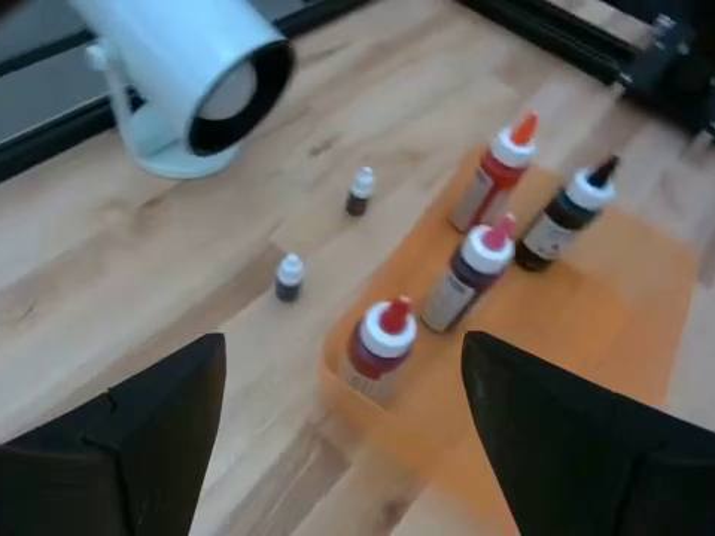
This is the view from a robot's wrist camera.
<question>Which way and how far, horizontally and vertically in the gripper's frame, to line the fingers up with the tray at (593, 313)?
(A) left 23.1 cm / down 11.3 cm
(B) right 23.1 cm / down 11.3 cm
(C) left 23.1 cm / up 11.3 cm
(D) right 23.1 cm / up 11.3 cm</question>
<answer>B</answer>
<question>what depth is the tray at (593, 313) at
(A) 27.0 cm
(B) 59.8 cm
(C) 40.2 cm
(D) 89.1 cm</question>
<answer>C</answer>
